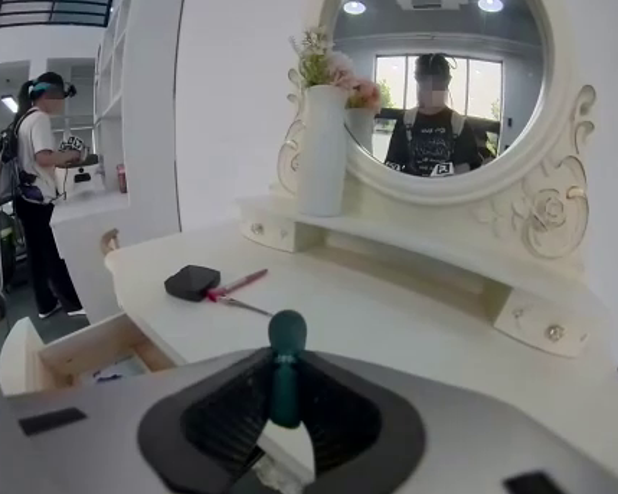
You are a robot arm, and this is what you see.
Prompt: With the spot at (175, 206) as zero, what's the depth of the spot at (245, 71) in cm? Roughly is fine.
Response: -47 cm

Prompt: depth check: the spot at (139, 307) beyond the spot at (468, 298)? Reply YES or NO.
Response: NO

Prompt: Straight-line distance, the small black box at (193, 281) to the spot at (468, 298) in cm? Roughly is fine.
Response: 47 cm

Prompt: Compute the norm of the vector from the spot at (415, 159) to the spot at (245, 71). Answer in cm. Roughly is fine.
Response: 56 cm

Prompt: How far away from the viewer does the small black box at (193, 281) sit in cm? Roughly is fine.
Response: 29 cm

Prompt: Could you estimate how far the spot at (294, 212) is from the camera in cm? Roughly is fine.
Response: 44 cm

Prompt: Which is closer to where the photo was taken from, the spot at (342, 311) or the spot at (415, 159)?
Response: the spot at (342, 311)

